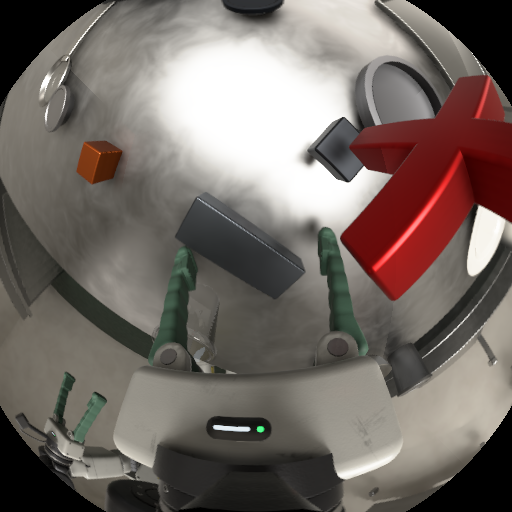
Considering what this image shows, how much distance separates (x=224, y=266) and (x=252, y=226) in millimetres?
49

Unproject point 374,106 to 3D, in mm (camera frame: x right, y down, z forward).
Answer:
(106, -134, 94)

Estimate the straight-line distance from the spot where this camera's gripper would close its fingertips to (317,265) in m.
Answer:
0.084

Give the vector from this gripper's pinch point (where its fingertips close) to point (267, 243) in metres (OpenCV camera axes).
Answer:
(0.012, -0.006, -0.010)

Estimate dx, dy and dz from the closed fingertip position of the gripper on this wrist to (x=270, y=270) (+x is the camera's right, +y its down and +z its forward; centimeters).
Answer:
(1.6, 2.1, 0.2)

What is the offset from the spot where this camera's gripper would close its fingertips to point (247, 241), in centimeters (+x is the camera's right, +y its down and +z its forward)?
(-0.7, -0.7, -1.3)

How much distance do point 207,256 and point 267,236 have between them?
6.4cm

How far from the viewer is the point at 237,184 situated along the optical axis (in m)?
0.164

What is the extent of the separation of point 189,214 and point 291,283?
124 millimetres

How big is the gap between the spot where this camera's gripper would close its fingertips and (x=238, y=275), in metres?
0.032

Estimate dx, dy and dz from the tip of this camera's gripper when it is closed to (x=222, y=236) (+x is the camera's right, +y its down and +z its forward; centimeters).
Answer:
(-3.0, -1.2, -1.5)

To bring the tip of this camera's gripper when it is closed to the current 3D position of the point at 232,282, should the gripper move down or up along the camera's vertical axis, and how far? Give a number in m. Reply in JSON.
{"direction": "down", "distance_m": 0.040}

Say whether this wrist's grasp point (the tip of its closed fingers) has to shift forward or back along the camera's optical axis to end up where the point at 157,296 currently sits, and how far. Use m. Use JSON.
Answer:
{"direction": "forward", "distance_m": 0.067}

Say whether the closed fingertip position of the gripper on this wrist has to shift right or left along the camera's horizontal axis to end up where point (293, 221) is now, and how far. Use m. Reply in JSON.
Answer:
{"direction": "right", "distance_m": 0.040}

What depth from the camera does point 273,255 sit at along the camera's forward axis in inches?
6.70

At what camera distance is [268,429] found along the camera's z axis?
1.28 inches

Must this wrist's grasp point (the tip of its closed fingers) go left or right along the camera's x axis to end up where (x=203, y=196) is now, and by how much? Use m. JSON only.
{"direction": "left", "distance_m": 0.046}

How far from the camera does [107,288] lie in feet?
0.807

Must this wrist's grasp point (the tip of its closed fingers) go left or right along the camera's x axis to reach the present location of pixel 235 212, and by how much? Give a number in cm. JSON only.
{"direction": "left", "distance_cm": 1.9}

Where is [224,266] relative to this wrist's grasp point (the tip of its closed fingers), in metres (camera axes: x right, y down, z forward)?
(-0.030, 0.017, 0.001)
